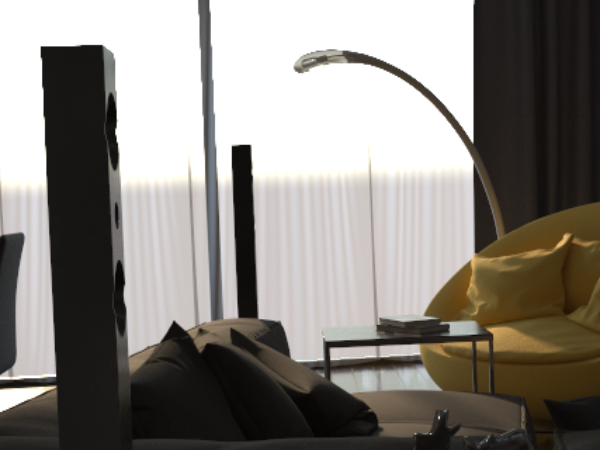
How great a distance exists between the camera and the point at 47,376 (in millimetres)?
7453

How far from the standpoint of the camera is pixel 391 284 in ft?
25.1

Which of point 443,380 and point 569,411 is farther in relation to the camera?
point 443,380

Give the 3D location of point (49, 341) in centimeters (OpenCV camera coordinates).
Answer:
(-147, 69, 745)

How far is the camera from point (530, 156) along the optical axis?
7298 mm

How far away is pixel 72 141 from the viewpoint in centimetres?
148

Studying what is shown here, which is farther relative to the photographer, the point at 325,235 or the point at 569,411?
the point at 325,235

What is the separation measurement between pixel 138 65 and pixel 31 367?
6.23ft

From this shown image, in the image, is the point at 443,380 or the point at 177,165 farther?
the point at 177,165

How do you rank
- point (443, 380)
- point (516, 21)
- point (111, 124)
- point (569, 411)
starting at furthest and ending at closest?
1. point (516, 21)
2. point (443, 380)
3. point (569, 411)
4. point (111, 124)

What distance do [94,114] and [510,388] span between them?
4.06 metres

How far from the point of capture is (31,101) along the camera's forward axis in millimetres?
7371

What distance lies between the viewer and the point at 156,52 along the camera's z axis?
24.6ft

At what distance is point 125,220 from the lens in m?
7.50

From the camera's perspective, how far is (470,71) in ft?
25.0

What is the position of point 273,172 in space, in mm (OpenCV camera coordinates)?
(-156, -319, 7566)

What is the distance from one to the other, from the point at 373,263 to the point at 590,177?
1.43m

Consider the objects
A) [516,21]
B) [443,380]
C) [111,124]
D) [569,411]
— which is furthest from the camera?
[516,21]

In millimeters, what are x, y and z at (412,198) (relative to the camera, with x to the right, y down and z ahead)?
(700, -161, 7642)

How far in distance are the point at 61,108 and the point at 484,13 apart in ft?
20.1

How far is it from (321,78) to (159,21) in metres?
1.02

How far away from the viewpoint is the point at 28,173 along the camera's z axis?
24.2ft

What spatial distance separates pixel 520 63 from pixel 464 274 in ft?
5.49
